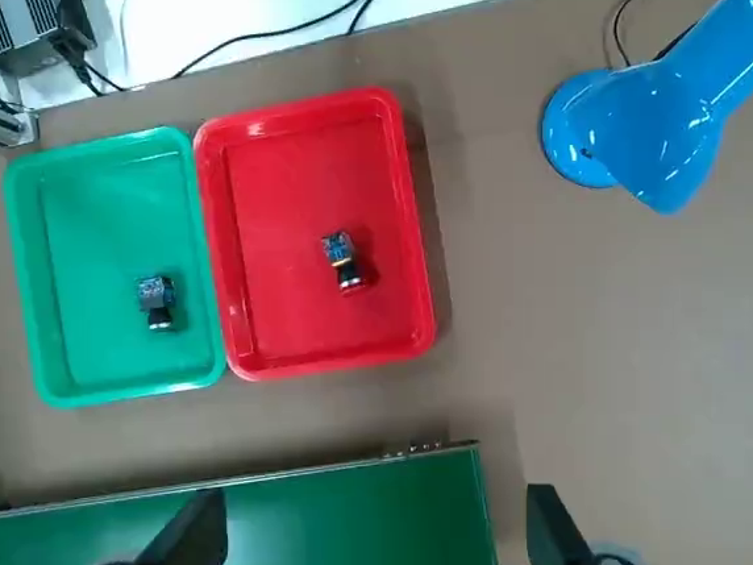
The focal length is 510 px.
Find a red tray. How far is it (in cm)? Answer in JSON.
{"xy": [294, 174], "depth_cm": 65.0}
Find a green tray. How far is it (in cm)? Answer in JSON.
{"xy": [104, 214], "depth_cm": 67.5}
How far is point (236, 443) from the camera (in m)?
0.667
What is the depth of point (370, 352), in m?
0.622
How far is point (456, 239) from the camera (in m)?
0.637
